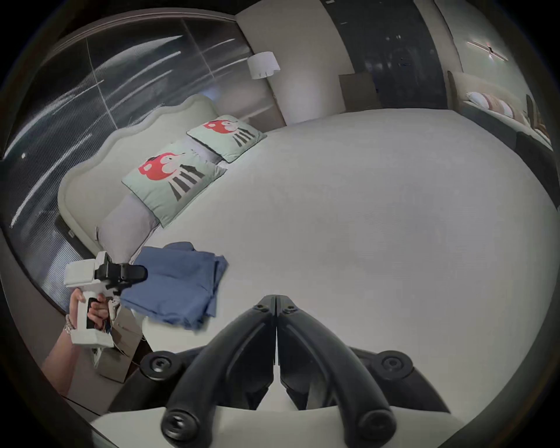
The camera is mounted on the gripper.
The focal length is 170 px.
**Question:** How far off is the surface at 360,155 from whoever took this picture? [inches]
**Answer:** roughly 17 in

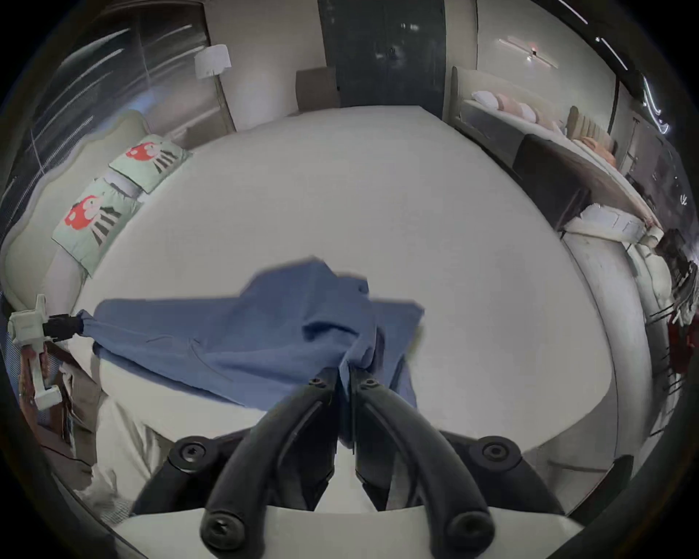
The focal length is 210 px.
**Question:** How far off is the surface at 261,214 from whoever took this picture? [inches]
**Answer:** roughly 15 in

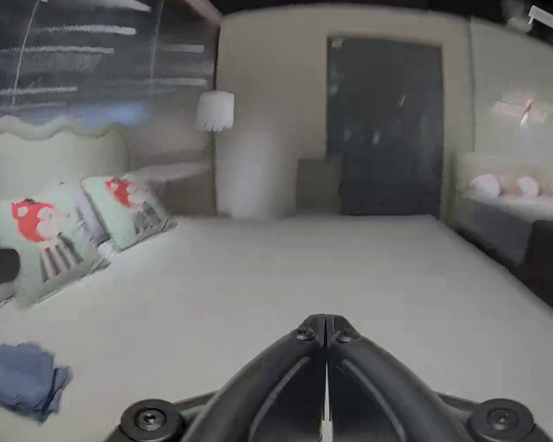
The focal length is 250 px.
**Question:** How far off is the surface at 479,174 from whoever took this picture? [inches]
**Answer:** roughly 87 in

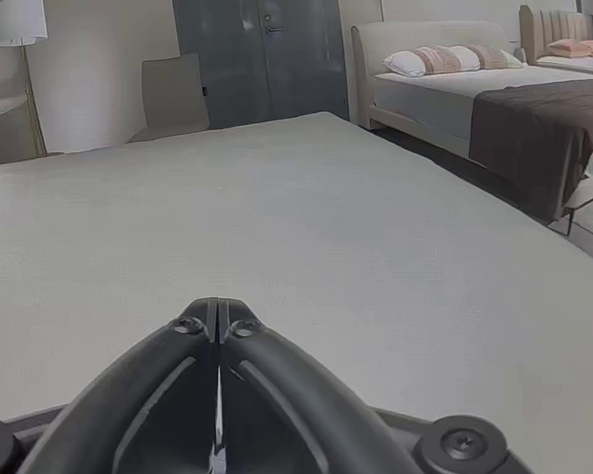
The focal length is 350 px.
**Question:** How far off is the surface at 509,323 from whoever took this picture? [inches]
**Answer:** roughly 15 in

